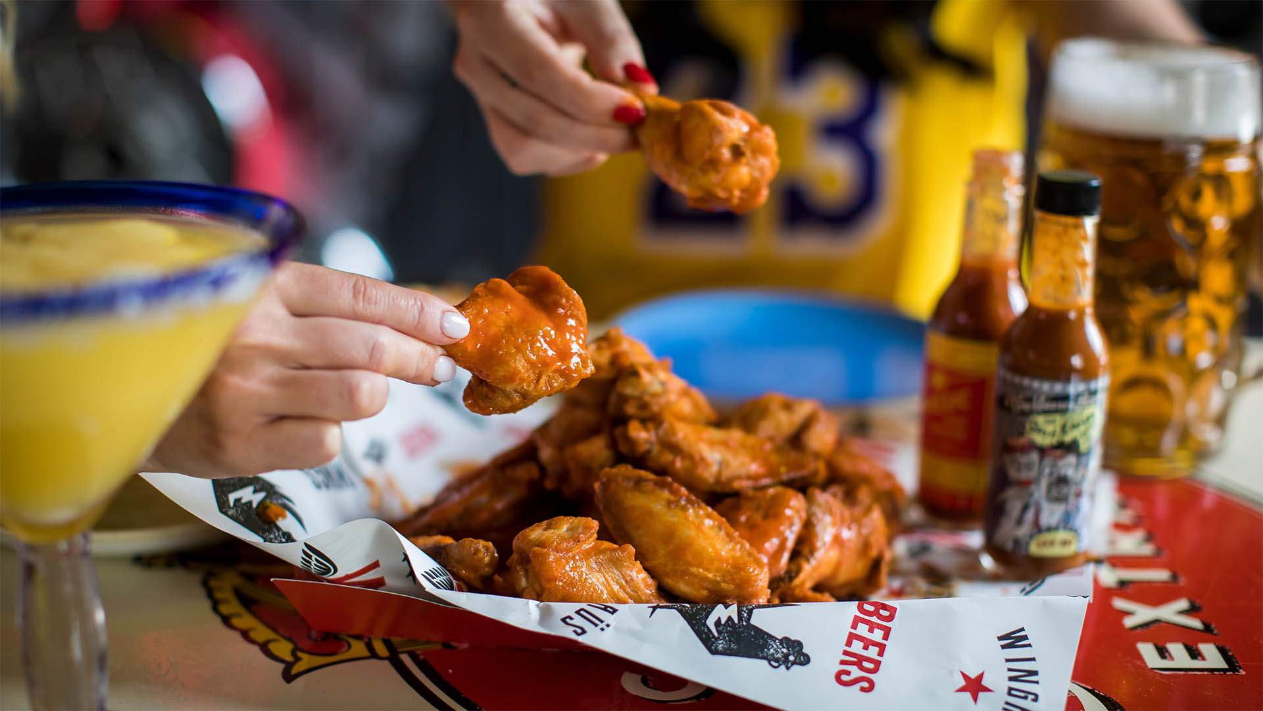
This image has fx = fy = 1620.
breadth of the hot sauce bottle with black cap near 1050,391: 4.3 cm
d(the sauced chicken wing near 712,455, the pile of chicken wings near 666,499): 5.0 cm
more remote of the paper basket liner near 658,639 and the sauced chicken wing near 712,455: The sauced chicken wing
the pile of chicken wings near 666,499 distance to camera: 59.0 cm
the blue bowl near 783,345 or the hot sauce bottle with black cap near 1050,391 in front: The hot sauce bottle with black cap
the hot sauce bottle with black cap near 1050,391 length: 15.7 cm
